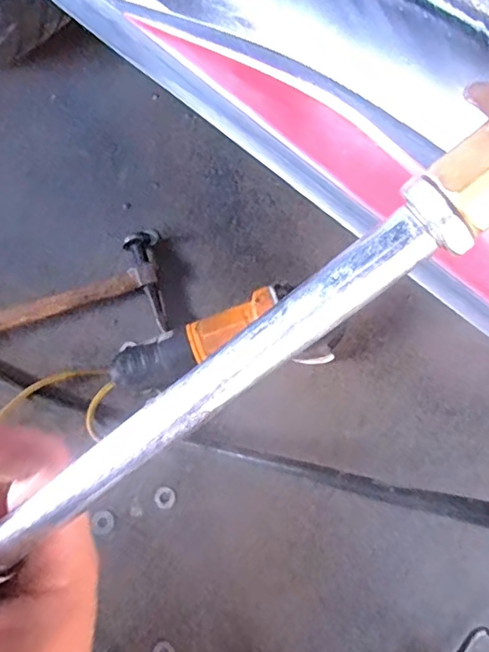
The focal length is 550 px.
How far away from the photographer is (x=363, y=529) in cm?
64.0

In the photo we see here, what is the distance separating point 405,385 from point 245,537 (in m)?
0.27

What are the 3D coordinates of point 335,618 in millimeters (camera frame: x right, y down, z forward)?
(100, 321, 612)

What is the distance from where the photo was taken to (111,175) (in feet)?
2.59

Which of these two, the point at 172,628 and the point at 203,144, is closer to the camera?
the point at 172,628

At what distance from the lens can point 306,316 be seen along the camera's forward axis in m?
0.16

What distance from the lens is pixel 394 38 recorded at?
0.19m

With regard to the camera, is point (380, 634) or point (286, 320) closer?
point (286, 320)

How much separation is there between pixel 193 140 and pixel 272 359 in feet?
2.32

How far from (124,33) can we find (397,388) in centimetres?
51.2

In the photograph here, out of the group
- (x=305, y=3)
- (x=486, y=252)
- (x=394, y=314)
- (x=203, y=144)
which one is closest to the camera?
(x=305, y=3)

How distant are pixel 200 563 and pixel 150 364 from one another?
23.3cm

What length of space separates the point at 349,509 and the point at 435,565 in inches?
4.48

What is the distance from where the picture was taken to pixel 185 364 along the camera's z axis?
2.102ft

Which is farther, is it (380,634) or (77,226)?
(77,226)

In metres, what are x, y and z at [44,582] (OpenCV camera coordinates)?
(-0.072, 0.092, 0.202)

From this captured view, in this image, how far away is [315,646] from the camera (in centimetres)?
60.1

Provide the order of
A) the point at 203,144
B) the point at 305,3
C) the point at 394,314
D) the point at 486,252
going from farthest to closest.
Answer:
the point at 203,144
the point at 394,314
the point at 486,252
the point at 305,3

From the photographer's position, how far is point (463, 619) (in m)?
0.62

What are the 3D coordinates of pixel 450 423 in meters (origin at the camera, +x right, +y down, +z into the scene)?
(0.256, 0.120, 0.678)

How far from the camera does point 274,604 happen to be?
2.028 ft

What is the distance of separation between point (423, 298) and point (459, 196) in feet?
1.96

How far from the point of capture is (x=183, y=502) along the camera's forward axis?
2.141 ft
